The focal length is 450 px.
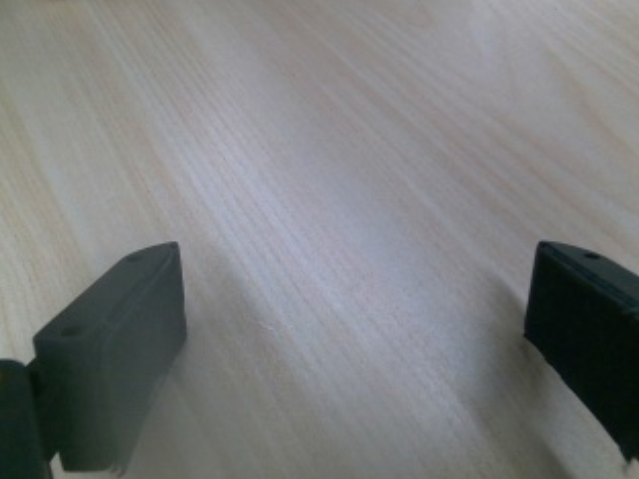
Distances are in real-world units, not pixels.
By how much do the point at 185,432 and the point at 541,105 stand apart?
0.432ft

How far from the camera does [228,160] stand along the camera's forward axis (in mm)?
124

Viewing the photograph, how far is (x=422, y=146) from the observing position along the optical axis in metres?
0.127

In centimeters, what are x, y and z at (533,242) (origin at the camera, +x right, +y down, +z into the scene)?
(5.5, 0.1, 11.4)

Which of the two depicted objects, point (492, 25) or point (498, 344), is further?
point (492, 25)

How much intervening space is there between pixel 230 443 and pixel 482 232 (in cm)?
7.8

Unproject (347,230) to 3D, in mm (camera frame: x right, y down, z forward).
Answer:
(7, -2, 115)

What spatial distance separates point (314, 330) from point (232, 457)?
0.032m

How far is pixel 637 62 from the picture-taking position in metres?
0.143

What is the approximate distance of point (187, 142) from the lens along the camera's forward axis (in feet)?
0.415

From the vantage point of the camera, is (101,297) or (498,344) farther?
(498,344)

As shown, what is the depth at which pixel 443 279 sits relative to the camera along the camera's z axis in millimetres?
109

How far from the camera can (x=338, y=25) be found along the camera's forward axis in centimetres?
14.8

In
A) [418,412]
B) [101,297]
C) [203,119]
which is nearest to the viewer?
[101,297]

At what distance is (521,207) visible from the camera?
0.119 meters

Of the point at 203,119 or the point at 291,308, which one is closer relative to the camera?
the point at 291,308

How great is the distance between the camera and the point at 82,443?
0.211ft

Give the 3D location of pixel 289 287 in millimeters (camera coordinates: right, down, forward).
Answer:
(-7, 12, 108)

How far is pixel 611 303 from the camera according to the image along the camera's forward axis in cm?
6.8

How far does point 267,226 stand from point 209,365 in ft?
0.122

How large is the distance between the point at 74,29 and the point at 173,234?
3.41 inches

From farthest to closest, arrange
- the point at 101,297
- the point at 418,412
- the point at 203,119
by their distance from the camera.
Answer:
the point at 203,119 → the point at 418,412 → the point at 101,297

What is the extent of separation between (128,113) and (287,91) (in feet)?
0.156
